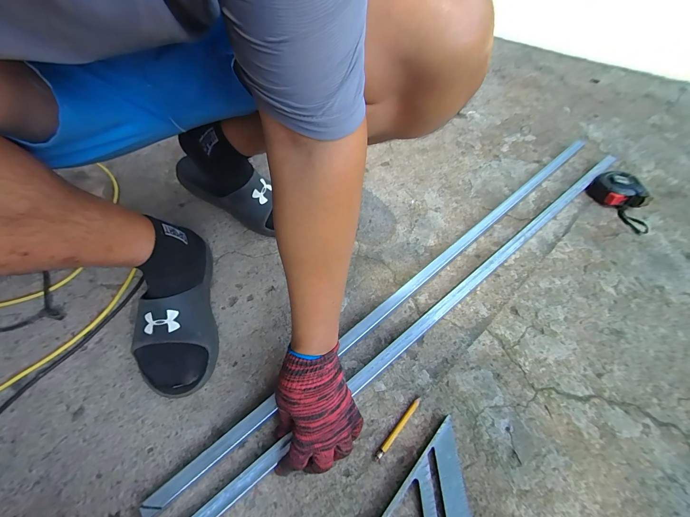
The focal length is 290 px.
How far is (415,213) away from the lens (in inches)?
24.37

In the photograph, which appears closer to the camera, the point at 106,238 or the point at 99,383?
the point at 106,238

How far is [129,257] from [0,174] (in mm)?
170

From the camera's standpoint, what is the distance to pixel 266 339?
46.8 cm

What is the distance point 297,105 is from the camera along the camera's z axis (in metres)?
0.201

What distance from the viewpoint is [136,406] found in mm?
412

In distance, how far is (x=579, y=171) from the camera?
650mm

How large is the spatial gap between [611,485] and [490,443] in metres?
0.139

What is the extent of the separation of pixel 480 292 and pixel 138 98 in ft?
1.832

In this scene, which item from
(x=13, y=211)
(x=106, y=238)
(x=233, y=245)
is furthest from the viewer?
(x=233, y=245)

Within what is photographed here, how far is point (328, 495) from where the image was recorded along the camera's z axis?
0.353m

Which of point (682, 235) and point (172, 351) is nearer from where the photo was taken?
point (172, 351)

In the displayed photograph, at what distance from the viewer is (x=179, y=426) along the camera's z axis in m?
0.397

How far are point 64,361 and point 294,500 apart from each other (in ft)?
1.340

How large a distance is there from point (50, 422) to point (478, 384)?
60.1cm

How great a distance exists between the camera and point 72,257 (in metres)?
0.301

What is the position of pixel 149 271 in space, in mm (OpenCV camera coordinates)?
(-290, 19, 432)

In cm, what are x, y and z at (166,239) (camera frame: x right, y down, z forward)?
(-26.1, -2.8, 42.4)

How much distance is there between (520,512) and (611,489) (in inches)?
4.60

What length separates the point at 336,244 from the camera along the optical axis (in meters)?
0.277

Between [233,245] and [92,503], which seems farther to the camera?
[233,245]

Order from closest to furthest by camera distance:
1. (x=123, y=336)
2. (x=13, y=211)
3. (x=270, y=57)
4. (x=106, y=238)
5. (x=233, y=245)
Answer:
1. (x=270, y=57)
2. (x=13, y=211)
3. (x=106, y=238)
4. (x=123, y=336)
5. (x=233, y=245)

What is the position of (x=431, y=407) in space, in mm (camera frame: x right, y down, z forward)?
(120, 209, 406)
